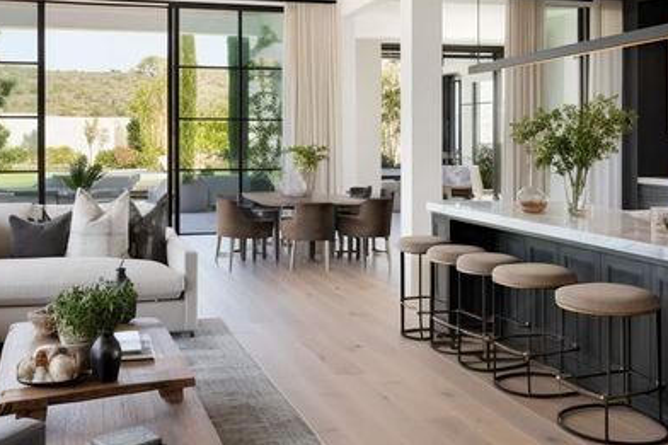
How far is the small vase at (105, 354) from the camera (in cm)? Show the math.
Opposite edges: (105, 332), (105, 383)
Physical span ≈ 21.2 cm
Apparent span = 383 - 332 = 51 px
Focal length ≈ 840 px
Depth = focal length * physical span / apparent span = 840 * 21.2 / 51 = 349.2 cm
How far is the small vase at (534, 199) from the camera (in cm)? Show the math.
Opposite edges: (516, 199), (547, 199)
Physical span ≈ 19.5 cm
Apparent span = 547 - 516 = 31 px
Depth = focal length * physical span / apparent span = 840 * 19.5 / 31 = 528.4 cm
